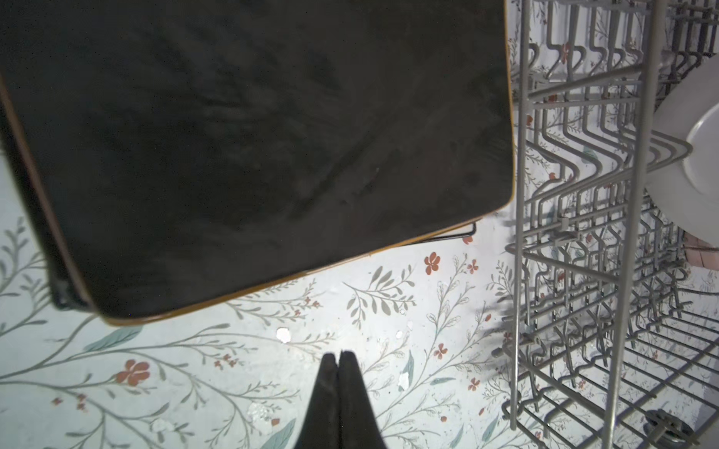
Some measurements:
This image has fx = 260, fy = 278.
Estimate how far from the lens the point at (103, 361) is. (in centimetres) Reply in plain English.
Close to 13.3 centimetres.
Depth-wise, which is further back, the dark brown square plate at pixel (254, 130) or the floral-printed table cover at pixel (274, 390)? Reply in plain English.
The farther one is the floral-printed table cover.
So how far away from us is the point at (407, 360) in this picture in centimetres? Reply in plain English.
Estimated at 22.3 centimetres.
Is the point at (608, 52) nearer to the point the photo was taken from than the point at (446, 121)?
no
Estimate the camera's range to the point at (216, 223). (in centimetres) Reply in plain English.
About 9.5 centimetres.
Give me the range from the camera to the point at (153, 357). (in centimetres) Reply in plain English.
Close to 14.3 centimetres.
